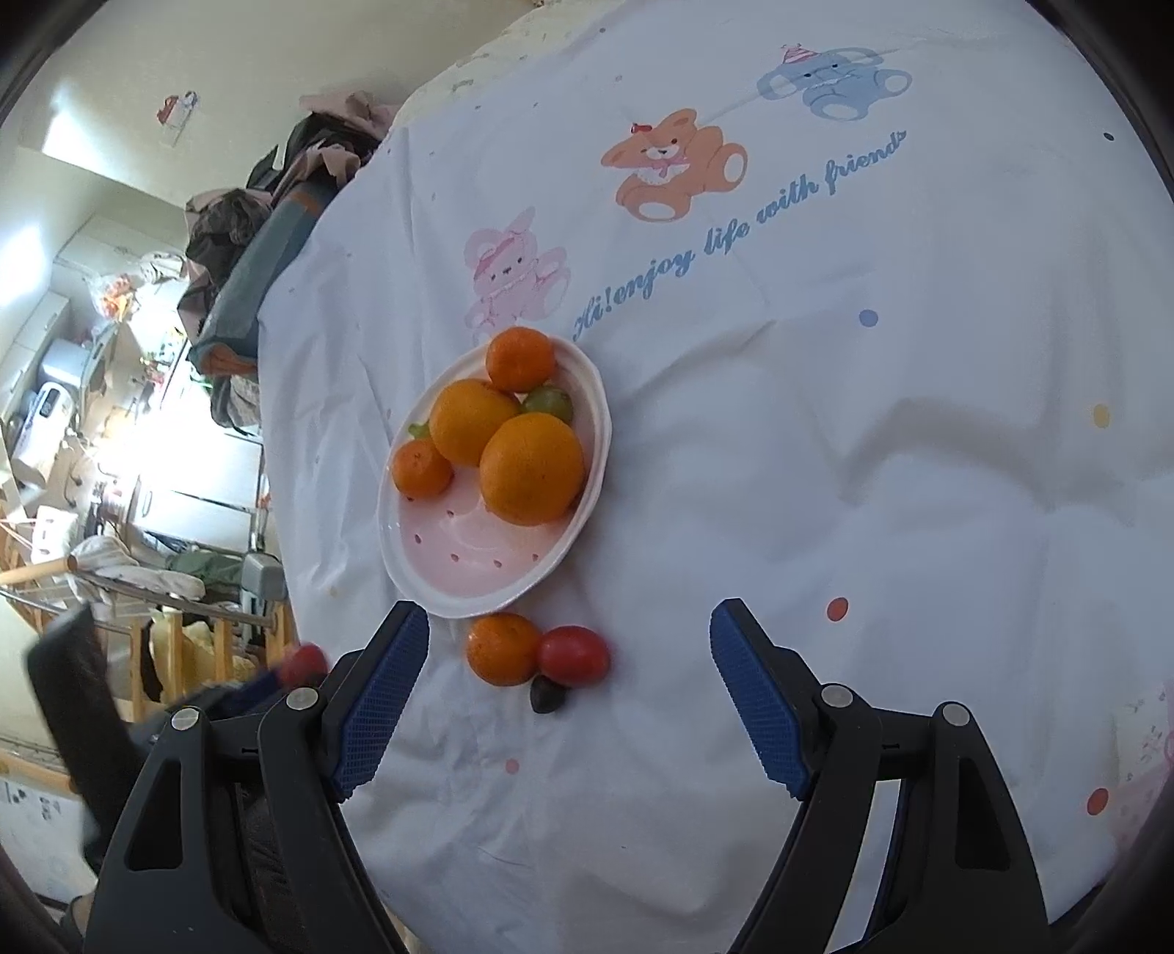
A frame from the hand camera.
Measured from the camera, the closer of the plate at <450, 555> and the tangerine at <503, 641> is the tangerine.
Side to side, the width of the big orange at <532, 475> is about 5.4 centimeters.
The green fruit at <548, 398> lies at roughly 26.9 centimeters from the camera.
The straight-line distance between the green fruit at <548, 398> and the big orange at <532, 475> is 6.2 centimeters.
